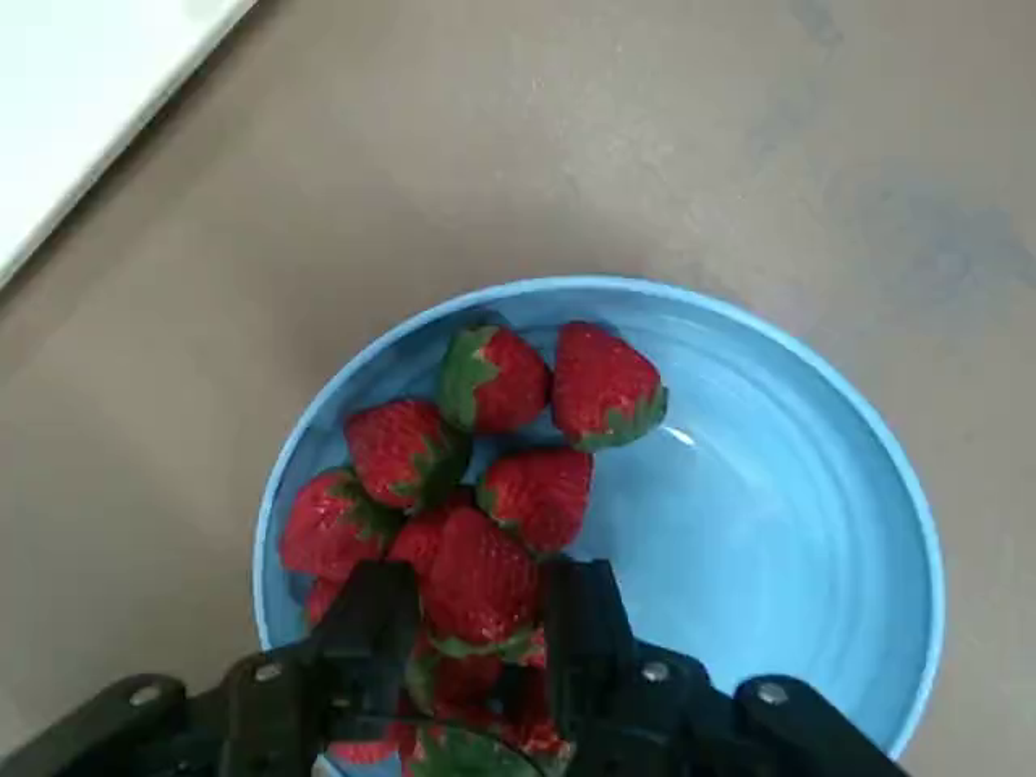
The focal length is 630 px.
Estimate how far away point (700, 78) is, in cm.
17.1
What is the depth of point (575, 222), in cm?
18.3
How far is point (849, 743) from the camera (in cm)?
8.0
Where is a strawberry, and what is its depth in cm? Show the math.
Position in the image: (609, 392)
Endpoints: (556, 384), (665, 392)
Size in pixels = √((665 - 556)² + (392 - 384)²) = 109 px
Physical size ≈ 2.9 cm
Depth = focal length · physical size / size in pixels = 630 · 2.9 / 109 = 16.8 cm
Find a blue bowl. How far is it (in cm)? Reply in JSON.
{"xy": [764, 526], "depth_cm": 19.1}
